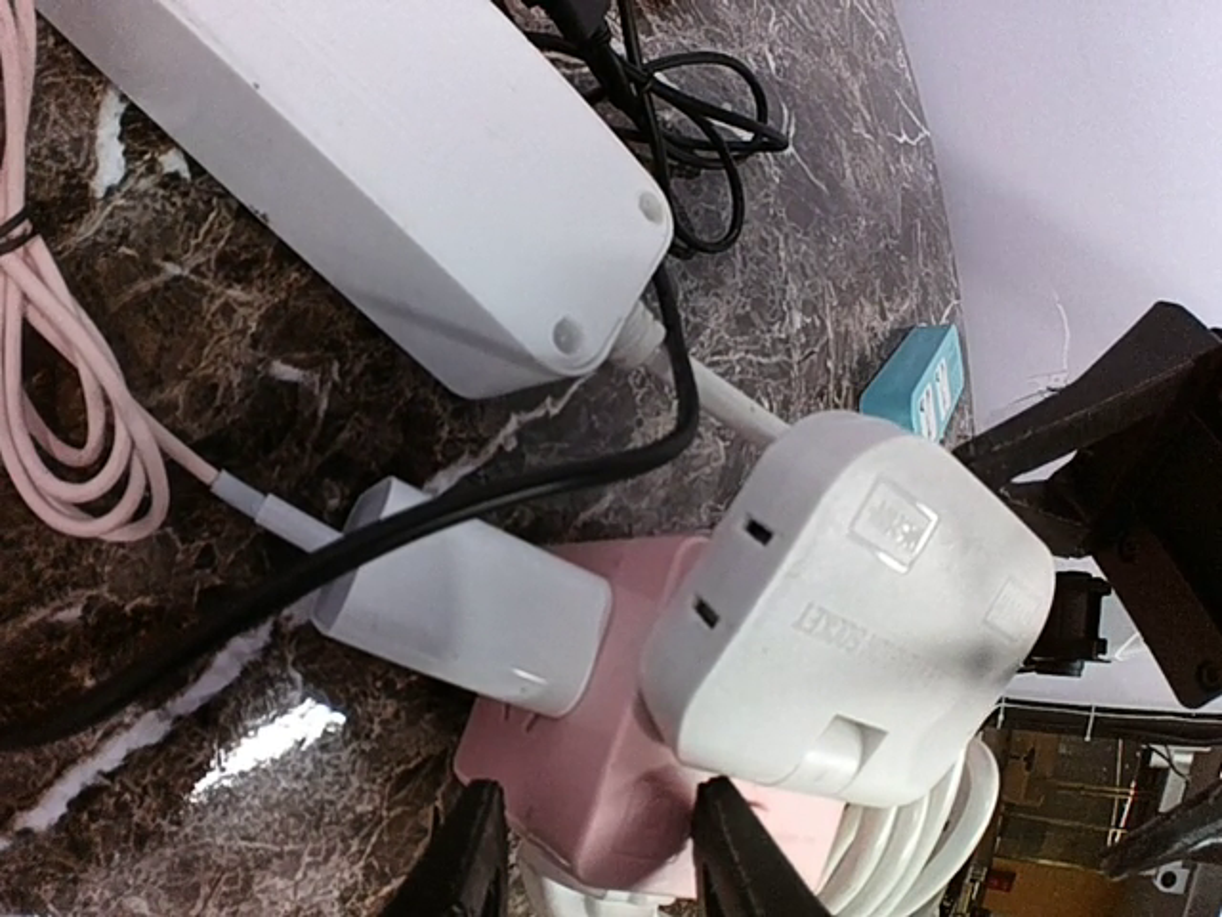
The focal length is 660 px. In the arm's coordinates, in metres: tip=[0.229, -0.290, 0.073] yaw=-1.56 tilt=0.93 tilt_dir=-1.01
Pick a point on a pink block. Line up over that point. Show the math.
Pink block: at (600, 793)
Where the gripper would land: (610, 809)
Offset right in the image ≈ -0.005 m
Offset up in the image ≈ 0.006 m
Image right, in the arm's axes = (cos(yaw), sin(yaw)) = (cos(-1.56), sin(-1.56)) = (0.011, -1.000)
Image up, in the arm's axes = (-sin(yaw), cos(yaw)) = (1.000, 0.011)
Move = offset right × image right + offset up × image up = -0.005 × (0.011, -1.000) + 0.006 × (1.000, 0.011) = (0.006, 0.005) m
New position = tip + move = (0.229, -0.290) + (0.006, 0.005) = (0.235, -0.285) m
Distance to move = √(0.006² + 0.005²) = 0.008 m
Lined up already (within 0.02 m)? 0.008 < 0.02, so yes
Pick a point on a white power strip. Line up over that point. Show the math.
White power strip: at (405, 142)
Where the gripper would land: (610, 809)
Offset right in the image ≈ -0.025 m
Offset up in the image ≈ 0.102 m
Image right, in the arm's axes = (cos(yaw), sin(yaw)) = (cos(-1.56), sin(-1.56)) = (0.011, -1.000)
Image up, in the arm's axes = (-sin(yaw), cos(yaw)) = (1.000, 0.011)
Move = offset right × image right + offset up × image up = -0.025 × (0.011, -1.000) + 0.102 × (1.000, 0.011) = (0.102, 0.026) m
New position = tip + move = (0.229, -0.290) + (0.102, 0.026) = (0.331, -0.264) m
Distance to move = √(0.102² + 0.026²) = 0.105 m
Lined up already (within 0.02 m)? 0.105 ≥ 0.02, so no
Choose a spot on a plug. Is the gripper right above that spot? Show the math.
Plug: at (860, 612)
Where the gripper would land: (610, 809)
Offset right in the image ≈ 0.012 m
Offset up in the image ≈ 0.034 m
Image right, in the arm's axes = (cos(yaw), sin(yaw)) = (cos(-1.56), sin(-1.56)) = (0.011, -1.000)
Image up, in the arm's axes = (-sin(yaw), cos(yaw)) = (1.000, 0.011)
Move = offset right × image right + offset up × image up = 0.012 × (0.011, -1.000) + 0.034 × (1.000, 0.011) = (0.034, -0.012) m
New position = tip + move = (0.229, -0.290) + (0.034, -0.012) = (0.263, -0.302) m
Distance to move = √(0.034² + (-0.012)²) = 0.036 m
Lined up (within 0.02 m)? 0.036 ≥ 0.02, so no
